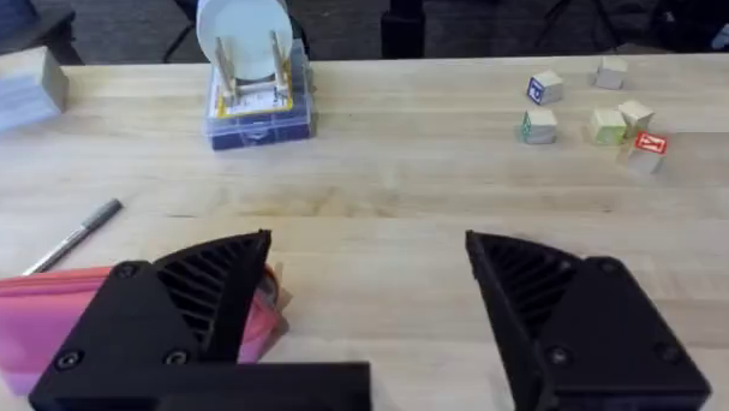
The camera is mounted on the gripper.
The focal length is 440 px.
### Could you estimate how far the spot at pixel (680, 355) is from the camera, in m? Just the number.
0.105

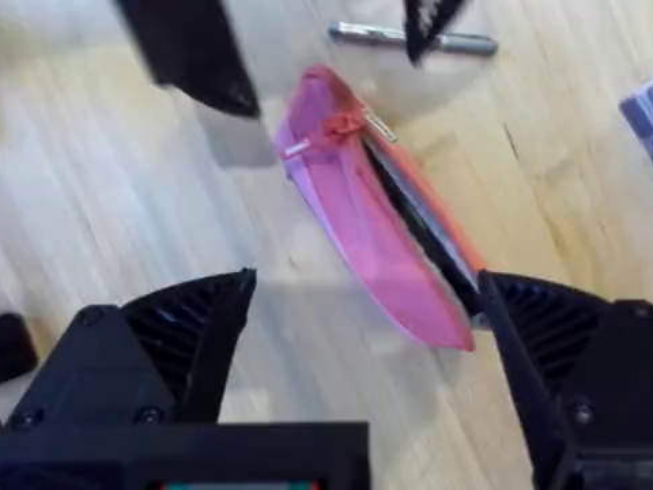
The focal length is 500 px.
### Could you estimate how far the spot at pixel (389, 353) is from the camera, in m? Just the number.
0.406

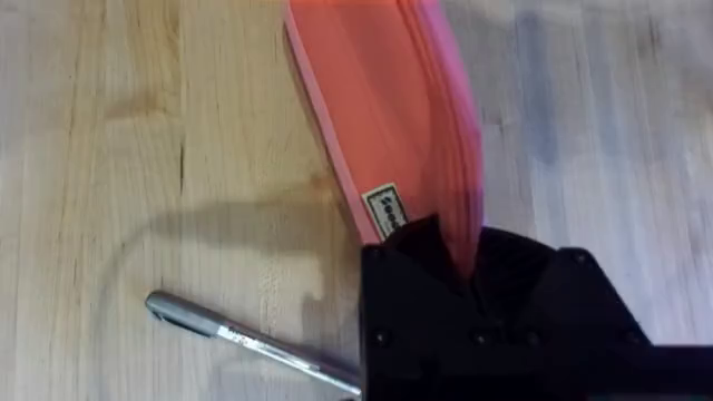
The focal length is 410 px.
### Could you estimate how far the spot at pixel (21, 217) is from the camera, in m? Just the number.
0.240

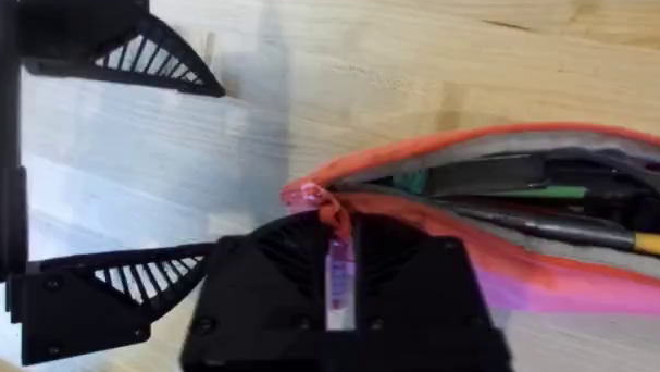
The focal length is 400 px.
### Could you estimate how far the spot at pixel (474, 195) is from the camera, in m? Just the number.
0.227

